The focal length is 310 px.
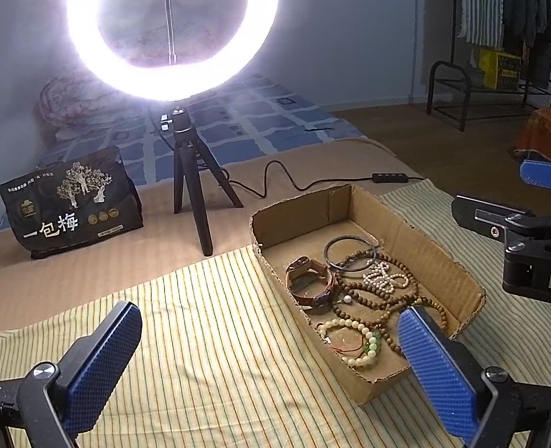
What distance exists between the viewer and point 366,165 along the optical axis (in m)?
0.625

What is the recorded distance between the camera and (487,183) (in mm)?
1149

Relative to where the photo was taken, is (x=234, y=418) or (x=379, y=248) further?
(x=379, y=248)

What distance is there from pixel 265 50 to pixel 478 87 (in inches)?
54.54

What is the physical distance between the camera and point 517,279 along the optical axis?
90mm

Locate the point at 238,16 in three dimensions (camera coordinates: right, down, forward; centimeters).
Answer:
(-4.1, -23.8, 30.0)

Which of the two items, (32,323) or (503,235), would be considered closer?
(503,235)

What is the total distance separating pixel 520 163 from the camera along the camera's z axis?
1.290m

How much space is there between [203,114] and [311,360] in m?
0.916

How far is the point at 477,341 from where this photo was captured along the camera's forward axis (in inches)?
11.34

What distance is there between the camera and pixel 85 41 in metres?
0.287

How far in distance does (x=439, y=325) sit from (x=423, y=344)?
0.265 m

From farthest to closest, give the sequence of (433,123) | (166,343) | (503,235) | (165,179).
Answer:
1. (433,123)
2. (165,179)
3. (166,343)
4. (503,235)

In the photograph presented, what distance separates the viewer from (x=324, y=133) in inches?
30.74

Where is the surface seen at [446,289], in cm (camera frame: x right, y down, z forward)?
(20.0, 7.7, 32.2)

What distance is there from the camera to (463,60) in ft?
6.114

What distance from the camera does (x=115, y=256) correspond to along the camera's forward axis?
1.467 feet

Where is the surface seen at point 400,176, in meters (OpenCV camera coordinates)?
(0.240, -0.090, 0.563)

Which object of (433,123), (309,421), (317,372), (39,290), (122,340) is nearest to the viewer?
(122,340)

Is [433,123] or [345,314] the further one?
[433,123]

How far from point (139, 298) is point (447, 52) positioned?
97.65 inches

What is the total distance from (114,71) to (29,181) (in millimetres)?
237

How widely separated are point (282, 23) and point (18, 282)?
1.678m
